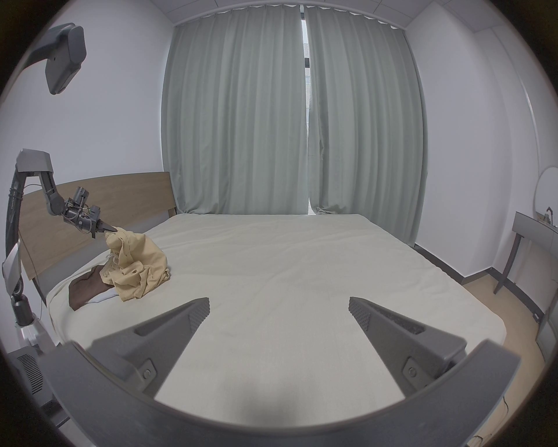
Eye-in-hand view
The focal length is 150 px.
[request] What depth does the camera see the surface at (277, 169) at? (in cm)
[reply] 134.7 centimetres
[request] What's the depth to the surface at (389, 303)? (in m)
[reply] 0.377 metres
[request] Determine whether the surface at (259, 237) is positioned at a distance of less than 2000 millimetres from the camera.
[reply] yes
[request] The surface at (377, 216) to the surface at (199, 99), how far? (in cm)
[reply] 216.5 centimetres
